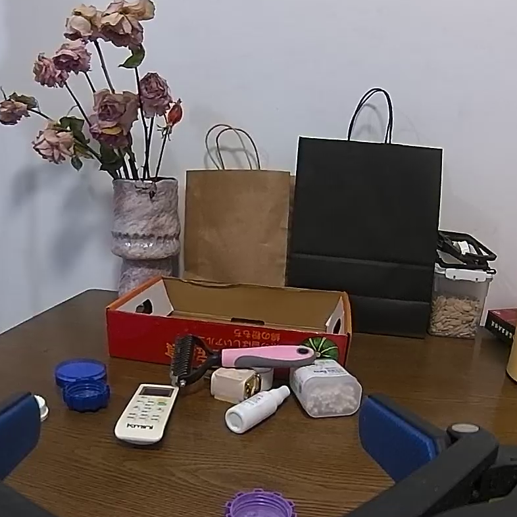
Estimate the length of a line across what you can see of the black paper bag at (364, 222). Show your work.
True span ≈ 32.0 cm
Opposite edges: (354, 329), (372, 142)
Apparent span = √((372 − 354)² + (329 − 142)²) = 188 px
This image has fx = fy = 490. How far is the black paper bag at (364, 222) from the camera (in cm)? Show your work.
Distance = focal length × true span ÷ apparent span = 490 × 32.0 ÷ 188 = 83.4 cm
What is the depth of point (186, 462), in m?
0.439
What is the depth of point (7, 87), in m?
1.044
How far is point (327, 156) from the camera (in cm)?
79.0
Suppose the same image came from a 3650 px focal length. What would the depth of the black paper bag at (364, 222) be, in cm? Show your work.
Distance = focal length × true span ÷ apparent span = 3650 × 32.0 ÷ 188 = 621.3 cm
